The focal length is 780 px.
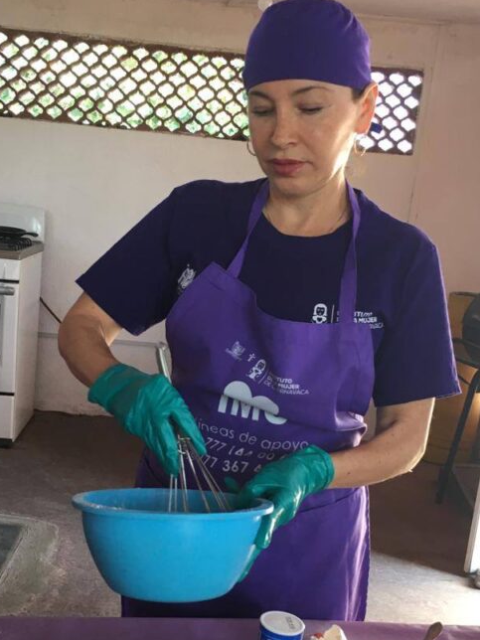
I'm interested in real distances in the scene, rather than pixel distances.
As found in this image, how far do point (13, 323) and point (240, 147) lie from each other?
5.05 ft

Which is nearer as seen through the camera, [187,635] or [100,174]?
[187,635]

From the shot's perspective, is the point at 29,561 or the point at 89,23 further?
the point at 89,23

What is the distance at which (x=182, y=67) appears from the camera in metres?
4.20

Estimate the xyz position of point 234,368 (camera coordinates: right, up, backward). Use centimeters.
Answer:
(-1, -8, -124)

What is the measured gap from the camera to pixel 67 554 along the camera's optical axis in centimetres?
282

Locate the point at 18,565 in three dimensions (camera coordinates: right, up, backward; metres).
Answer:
(-0.79, -0.88, -2.68)

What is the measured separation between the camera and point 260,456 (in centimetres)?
123

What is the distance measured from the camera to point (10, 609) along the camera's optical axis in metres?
2.40

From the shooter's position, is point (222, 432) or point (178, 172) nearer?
point (222, 432)

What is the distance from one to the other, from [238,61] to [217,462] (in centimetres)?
338

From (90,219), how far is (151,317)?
3.00m

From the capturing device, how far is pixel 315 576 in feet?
4.19

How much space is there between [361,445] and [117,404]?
1.26 ft

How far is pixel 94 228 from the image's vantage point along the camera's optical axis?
4258mm

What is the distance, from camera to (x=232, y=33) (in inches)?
164

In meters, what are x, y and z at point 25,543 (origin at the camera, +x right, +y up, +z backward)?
(-0.82, -0.85, -2.85)

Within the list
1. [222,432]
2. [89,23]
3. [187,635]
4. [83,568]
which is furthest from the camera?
[89,23]

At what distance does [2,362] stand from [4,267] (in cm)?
45

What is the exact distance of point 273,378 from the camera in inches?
48.3

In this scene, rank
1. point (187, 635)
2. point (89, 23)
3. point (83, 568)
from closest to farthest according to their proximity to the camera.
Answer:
point (187, 635) → point (83, 568) → point (89, 23)

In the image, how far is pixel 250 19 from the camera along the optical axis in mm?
4165

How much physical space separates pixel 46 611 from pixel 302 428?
1.58 m
